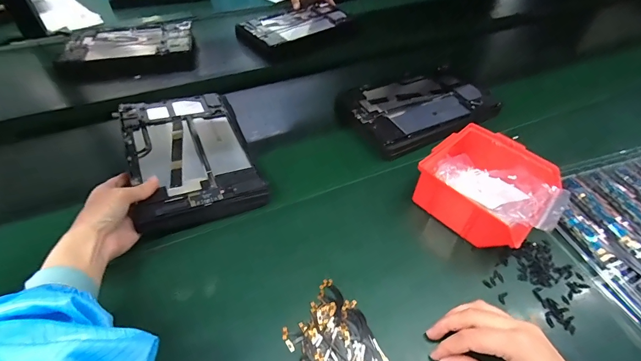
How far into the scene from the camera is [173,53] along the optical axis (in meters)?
0.675

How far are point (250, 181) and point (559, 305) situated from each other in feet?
1.209

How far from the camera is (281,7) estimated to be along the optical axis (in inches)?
33.44

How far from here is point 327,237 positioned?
40.2 centimetres

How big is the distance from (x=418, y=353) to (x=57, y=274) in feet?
1.064

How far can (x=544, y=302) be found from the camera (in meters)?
0.352

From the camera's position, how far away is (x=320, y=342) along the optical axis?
31.9cm

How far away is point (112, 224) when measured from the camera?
34.2cm

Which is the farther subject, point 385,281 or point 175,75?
point 175,75

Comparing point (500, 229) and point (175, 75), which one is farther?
point (175, 75)

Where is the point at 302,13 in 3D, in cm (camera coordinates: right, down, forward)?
(-4.3, -40.4, 82.2)

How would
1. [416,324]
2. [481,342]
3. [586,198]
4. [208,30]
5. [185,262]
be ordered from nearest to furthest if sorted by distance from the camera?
1. [481,342]
2. [416,324]
3. [185,262]
4. [586,198]
5. [208,30]

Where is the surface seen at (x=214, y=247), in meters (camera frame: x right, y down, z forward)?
(-0.125, 0.079, 0.399)

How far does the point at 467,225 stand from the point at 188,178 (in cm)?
33.9

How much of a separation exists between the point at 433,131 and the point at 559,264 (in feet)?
0.758

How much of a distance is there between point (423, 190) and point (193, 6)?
80.3cm

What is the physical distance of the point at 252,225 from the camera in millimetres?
419

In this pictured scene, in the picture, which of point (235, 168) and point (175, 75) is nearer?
point (235, 168)

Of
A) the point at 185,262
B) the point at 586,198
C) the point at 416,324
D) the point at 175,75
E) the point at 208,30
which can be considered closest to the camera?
the point at 416,324

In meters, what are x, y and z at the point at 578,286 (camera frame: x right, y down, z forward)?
(0.277, 0.114, 0.364)

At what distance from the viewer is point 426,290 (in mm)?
362

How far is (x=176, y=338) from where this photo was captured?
31.8 cm

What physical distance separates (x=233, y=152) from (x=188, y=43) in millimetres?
373
